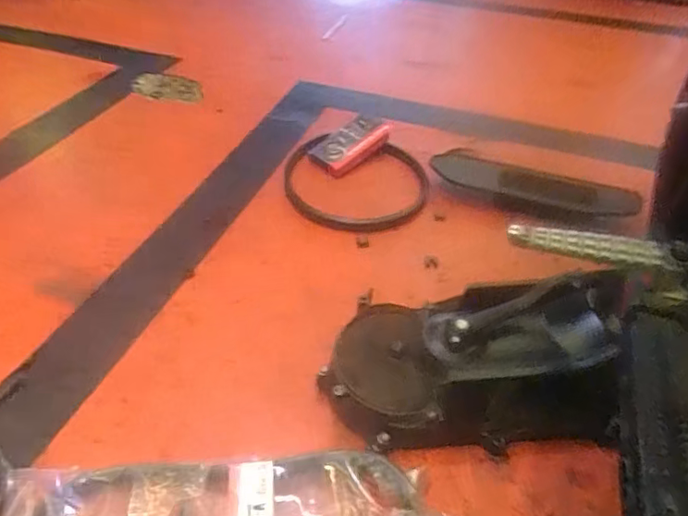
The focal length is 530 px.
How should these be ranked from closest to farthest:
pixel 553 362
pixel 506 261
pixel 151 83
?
pixel 553 362
pixel 506 261
pixel 151 83

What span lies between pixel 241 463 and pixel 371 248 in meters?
0.379

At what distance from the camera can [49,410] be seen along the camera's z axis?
1.886 ft

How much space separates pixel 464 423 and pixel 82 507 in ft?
1.202

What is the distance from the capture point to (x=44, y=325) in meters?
0.658

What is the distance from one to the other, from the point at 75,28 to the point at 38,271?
1.863 metres

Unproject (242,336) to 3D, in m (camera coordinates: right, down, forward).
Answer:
(-0.125, 0.097, 0.653)

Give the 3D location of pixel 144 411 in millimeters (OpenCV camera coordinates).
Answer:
(-218, 167, 577)

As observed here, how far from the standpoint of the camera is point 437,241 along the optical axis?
794 mm

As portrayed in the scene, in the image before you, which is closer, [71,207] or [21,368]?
[21,368]

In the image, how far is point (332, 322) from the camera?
664 mm

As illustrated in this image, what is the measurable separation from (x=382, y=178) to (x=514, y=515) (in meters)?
0.563

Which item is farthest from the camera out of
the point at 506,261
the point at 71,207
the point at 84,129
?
the point at 84,129

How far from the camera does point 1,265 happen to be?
0.752 meters

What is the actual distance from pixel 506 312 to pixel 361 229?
1.020ft

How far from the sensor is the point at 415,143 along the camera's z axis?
3.430 feet

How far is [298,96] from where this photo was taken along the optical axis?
1107 mm

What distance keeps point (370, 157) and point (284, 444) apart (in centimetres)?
54.7

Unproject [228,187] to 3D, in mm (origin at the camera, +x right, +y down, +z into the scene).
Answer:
(-227, -140, 1040)

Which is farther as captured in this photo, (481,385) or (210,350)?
(210,350)

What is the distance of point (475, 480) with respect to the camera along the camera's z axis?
0.525m

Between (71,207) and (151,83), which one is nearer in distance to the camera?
(71,207)

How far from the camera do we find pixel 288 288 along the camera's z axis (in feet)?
2.335
